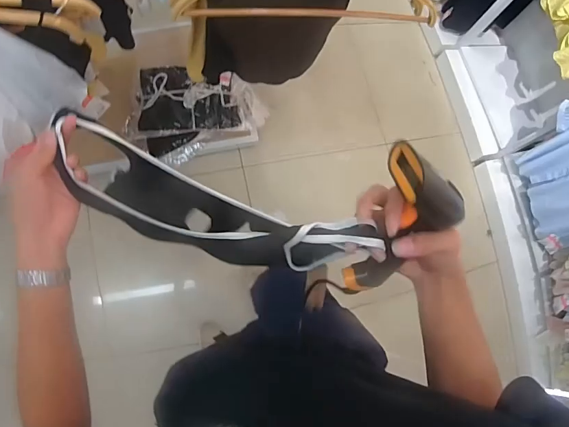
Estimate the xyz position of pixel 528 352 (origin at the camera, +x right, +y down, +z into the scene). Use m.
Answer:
(0.981, 0.576, 1.425)

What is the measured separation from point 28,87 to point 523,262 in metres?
1.646

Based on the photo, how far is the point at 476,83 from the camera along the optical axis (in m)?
1.550

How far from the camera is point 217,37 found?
2.480ft

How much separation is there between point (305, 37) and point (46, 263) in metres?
0.641

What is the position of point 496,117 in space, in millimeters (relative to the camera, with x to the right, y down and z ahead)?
(855, -374, 1507)

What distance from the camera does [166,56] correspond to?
1434mm

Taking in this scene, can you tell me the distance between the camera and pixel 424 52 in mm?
1619

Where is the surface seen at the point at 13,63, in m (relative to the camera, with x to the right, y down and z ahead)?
(-0.371, -0.199, 0.462)

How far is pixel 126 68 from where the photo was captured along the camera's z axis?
1.234 m

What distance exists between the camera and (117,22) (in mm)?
751

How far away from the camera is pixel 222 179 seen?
1425 millimetres

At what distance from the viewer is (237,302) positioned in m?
1.369

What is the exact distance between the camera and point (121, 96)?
128.9 cm
